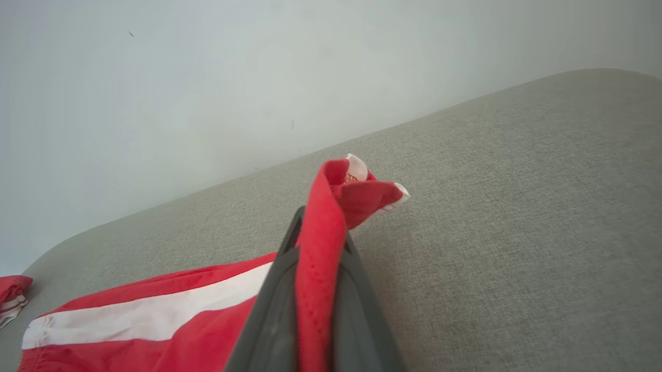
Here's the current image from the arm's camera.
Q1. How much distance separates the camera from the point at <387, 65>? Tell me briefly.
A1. It's 440 millimeters away.

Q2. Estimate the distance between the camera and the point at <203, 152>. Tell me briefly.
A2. 548 millimeters.

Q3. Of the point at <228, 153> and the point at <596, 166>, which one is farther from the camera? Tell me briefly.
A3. Looks like the point at <228, 153>.

